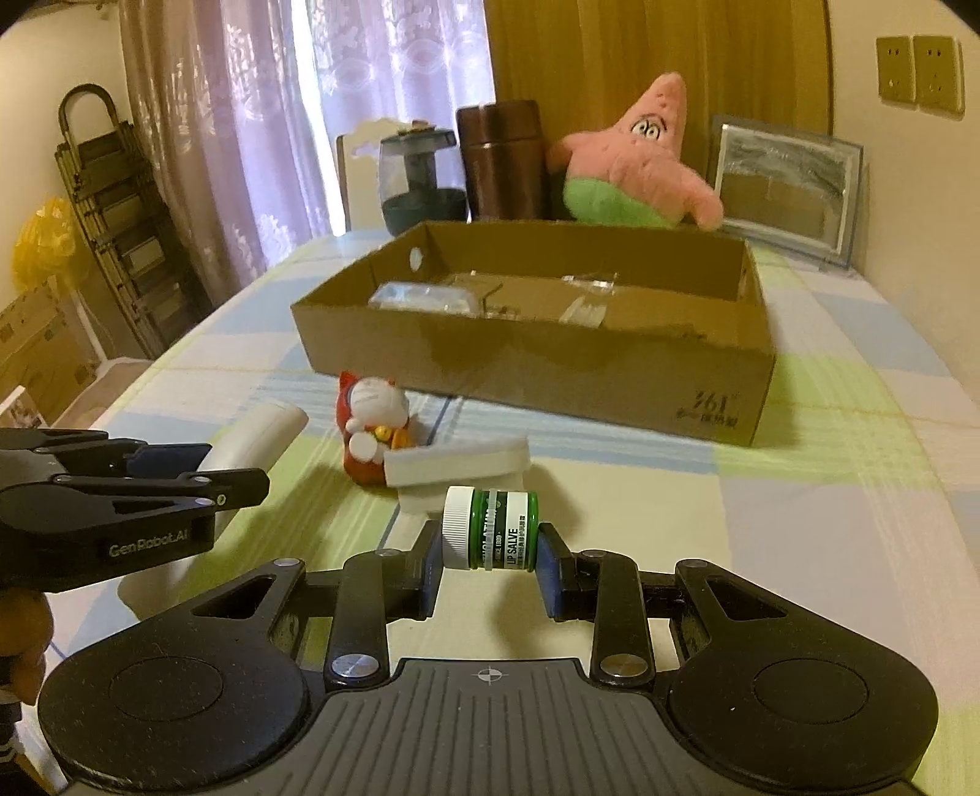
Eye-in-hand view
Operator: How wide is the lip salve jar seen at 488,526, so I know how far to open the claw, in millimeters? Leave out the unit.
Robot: 26
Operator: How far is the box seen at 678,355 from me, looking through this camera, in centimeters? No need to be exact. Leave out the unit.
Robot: 22
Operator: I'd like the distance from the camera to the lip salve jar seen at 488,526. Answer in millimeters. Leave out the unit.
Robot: 125
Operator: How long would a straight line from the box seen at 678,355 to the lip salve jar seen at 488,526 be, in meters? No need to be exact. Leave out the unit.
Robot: 0.15
